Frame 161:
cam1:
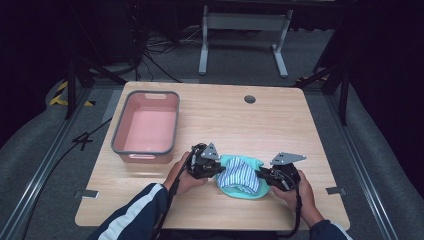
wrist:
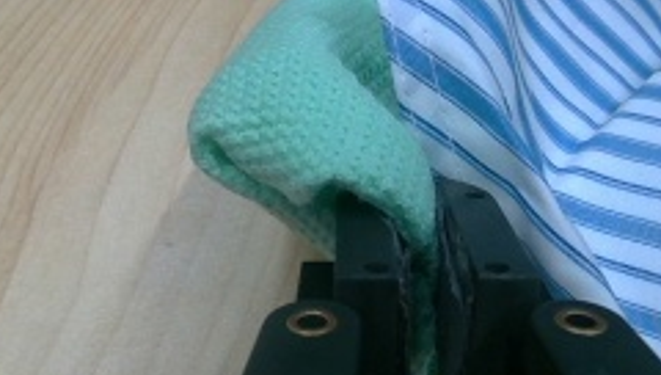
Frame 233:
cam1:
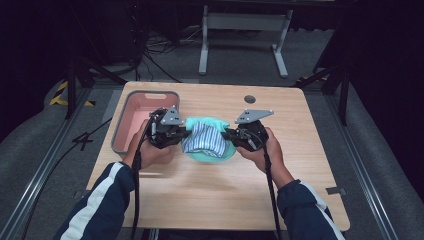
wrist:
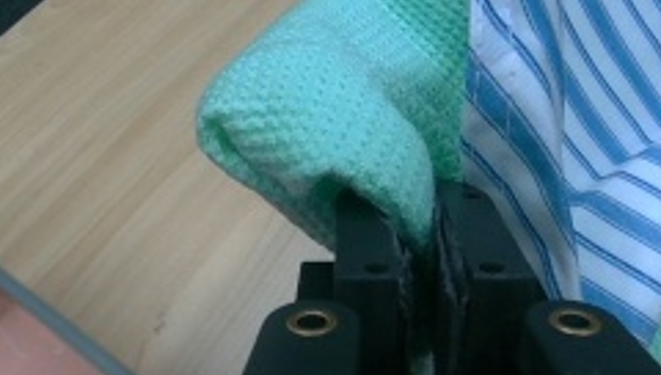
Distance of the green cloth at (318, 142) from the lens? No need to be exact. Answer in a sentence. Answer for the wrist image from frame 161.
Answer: I'd estimate 9 cm.
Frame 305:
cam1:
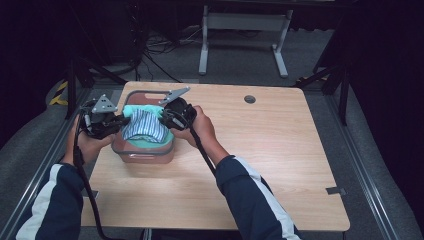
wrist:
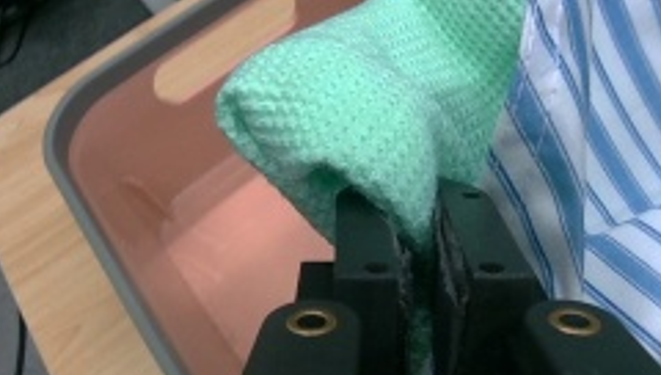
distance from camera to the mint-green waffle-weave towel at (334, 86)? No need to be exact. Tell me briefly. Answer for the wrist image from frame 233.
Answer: Close to 10 cm.
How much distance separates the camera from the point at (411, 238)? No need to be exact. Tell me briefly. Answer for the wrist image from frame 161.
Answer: 10 cm.
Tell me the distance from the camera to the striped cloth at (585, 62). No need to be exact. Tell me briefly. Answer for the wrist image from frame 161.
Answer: Depth: 13 cm.
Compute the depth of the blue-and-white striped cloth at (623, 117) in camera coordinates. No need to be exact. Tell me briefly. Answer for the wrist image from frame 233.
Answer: About 12 cm.
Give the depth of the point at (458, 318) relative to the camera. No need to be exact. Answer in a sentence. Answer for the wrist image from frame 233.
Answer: I'd estimate 8 cm.
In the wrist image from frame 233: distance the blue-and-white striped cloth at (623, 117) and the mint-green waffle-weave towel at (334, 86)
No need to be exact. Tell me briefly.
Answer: Around 6 cm.
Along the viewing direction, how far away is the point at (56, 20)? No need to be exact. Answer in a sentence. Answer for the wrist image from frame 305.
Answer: I'd say 165 cm.
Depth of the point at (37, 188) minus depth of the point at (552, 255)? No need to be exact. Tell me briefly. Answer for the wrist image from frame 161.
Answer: Around 5 cm, I think.
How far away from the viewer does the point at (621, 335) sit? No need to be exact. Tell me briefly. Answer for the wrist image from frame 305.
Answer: About 7 cm from the camera.
